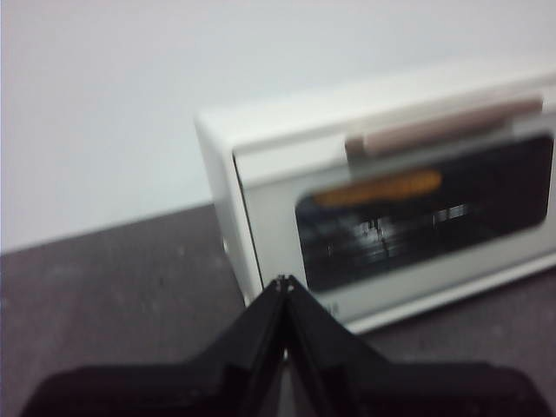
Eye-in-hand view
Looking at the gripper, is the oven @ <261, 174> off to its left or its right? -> left
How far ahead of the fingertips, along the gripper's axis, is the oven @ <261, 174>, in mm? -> 136 mm
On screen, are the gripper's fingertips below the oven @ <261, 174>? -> yes
